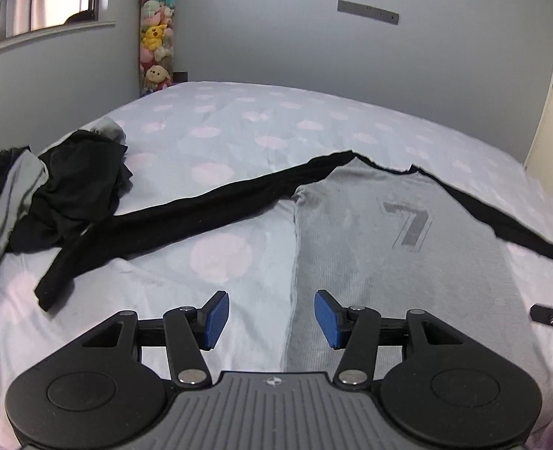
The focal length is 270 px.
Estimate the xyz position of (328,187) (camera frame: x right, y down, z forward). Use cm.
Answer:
(8.3, -6.0, 42.9)

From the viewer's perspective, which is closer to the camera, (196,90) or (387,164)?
(387,164)

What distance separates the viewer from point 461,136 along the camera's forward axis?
3.184 feet

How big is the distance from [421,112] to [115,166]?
1.92 meters

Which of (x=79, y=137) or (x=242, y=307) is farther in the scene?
(x=79, y=137)

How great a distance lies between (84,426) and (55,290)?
10.03 inches

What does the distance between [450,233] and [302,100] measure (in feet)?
2.32

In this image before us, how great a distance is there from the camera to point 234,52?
165.1 centimetres

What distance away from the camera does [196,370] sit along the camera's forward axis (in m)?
0.06

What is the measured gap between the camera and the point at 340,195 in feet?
1.38

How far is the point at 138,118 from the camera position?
648mm

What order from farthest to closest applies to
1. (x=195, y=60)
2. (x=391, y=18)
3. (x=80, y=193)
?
(x=195, y=60) → (x=391, y=18) → (x=80, y=193)

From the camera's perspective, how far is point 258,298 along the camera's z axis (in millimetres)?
262

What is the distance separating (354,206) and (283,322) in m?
0.23

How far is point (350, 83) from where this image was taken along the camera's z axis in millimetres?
1635

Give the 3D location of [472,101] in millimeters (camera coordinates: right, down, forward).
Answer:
(1429, -913, 1465)

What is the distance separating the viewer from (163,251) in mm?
293

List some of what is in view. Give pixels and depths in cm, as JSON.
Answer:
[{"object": "grey long-sleeved shirt", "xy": [382, 251], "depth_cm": 33.3}, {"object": "bed sheet", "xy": [235, 133], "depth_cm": 57.1}]
